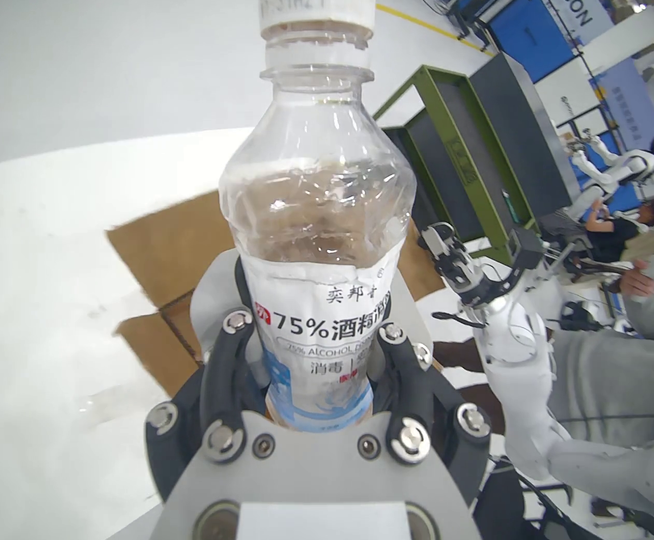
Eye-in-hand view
From the camera's viewpoint, the closer of the surface at [322, 193] and the surface at [47, 243] is the surface at [322, 193].
Looking at the surface at [285, 365] and the surface at [352, 42], the one further back is the surface at [285, 365].
The surface at [445, 141] sits 824 millimetres from the camera.
Relative to the camera, the surface at [65, 123] sits at a depth of 852 millimetres.
In this image, the depth of the surface at [177, 126] is roughly 1098 millimetres.
A string stretched from the surface at [47, 243] to the surface at [322, 193] would measure 514 millimetres.
Measured point to point, the surface at [285, 365] and the surface at [177, 126] are 1404 millimetres apart.
